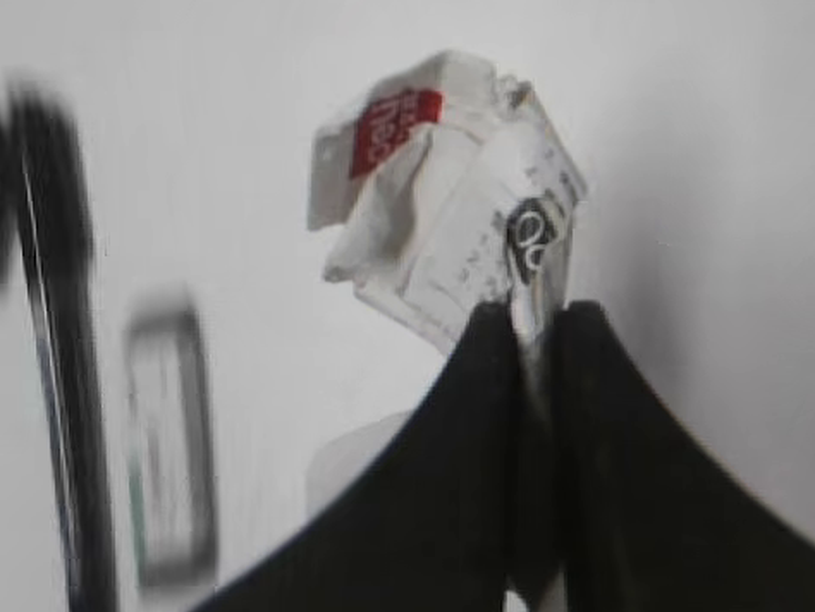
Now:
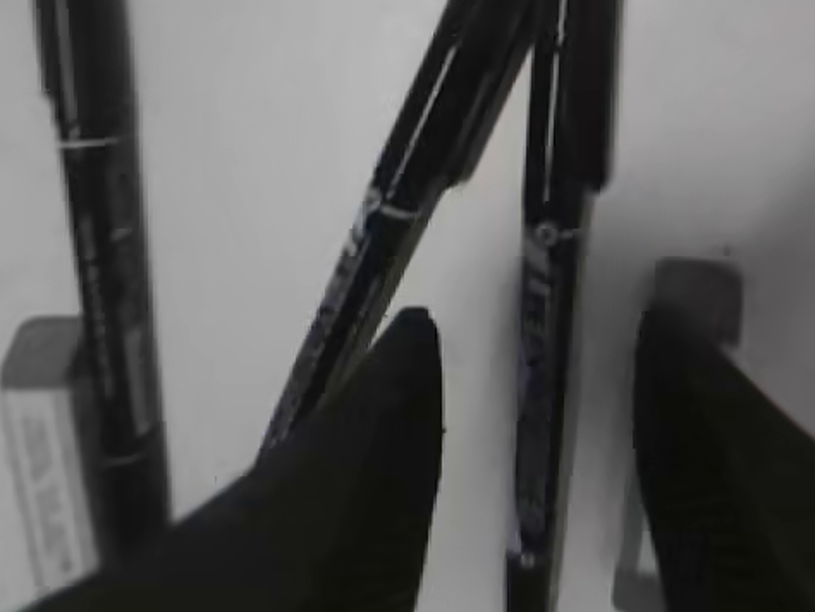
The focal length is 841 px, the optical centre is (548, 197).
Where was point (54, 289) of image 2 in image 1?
out of view
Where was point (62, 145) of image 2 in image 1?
out of view
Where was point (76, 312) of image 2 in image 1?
out of view
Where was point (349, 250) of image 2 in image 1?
out of view
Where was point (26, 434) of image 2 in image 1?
out of view
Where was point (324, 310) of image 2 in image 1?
out of view
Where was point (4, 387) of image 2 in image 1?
out of view
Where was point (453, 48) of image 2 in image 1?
out of view
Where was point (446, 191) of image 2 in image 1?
out of view
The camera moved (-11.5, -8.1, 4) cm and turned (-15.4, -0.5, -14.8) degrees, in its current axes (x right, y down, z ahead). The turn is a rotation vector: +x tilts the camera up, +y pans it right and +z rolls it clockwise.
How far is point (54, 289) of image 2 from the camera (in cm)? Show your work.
Match in image 1: out of view, so can't triangulate
Depth ≈ 16.3 cm
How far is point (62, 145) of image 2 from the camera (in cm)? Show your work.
Match in image 1: out of view, so can't triangulate
Depth ≈ 14.9 cm
